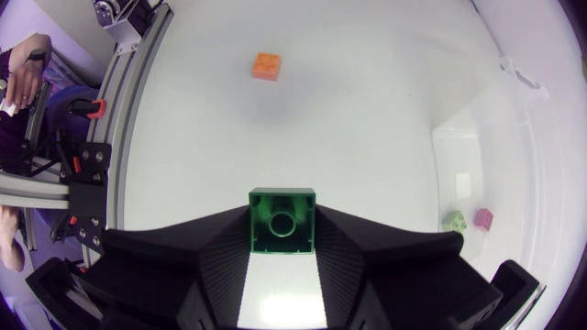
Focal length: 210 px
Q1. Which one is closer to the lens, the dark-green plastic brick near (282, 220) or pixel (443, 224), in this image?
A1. Going with the dark-green plastic brick near (282, 220).

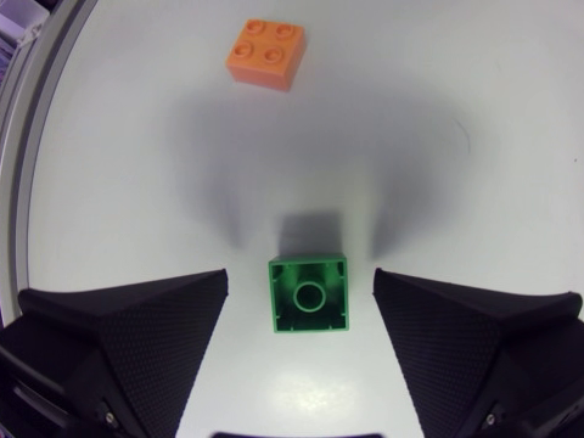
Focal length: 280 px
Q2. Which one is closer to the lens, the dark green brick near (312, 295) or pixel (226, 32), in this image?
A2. Going with the dark green brick near (312, 295).

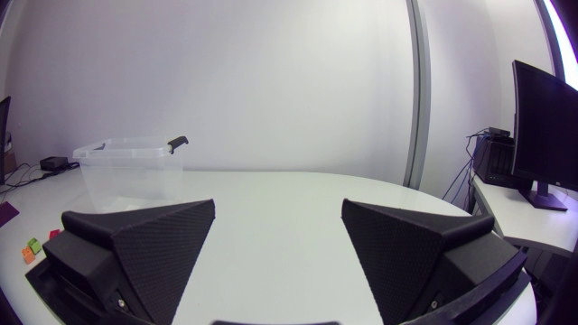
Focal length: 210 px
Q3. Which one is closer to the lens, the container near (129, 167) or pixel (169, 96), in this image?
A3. Going with the container near (129, 167).

